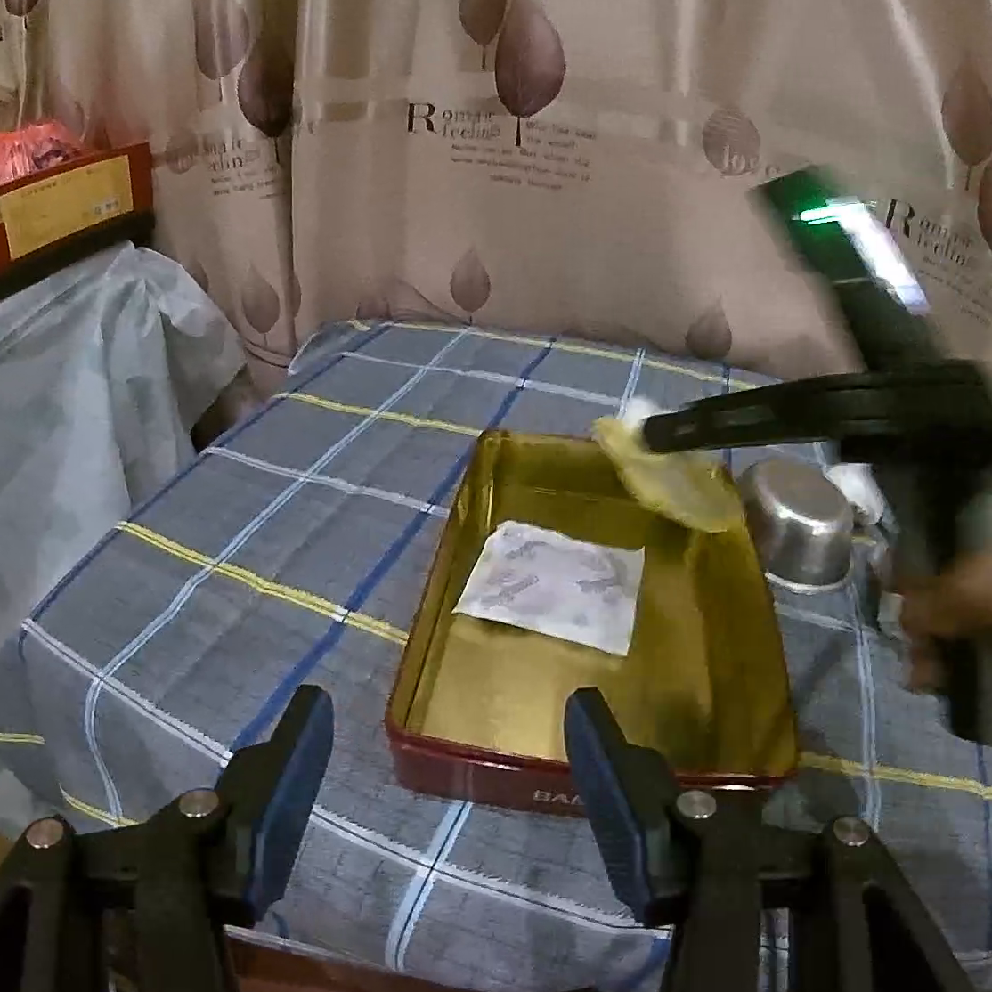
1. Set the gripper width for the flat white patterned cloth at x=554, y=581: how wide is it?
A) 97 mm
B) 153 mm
A
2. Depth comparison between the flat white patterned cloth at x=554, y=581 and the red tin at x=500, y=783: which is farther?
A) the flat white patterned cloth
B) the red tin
A
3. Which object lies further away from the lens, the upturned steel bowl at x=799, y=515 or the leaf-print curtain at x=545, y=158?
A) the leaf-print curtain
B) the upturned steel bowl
A
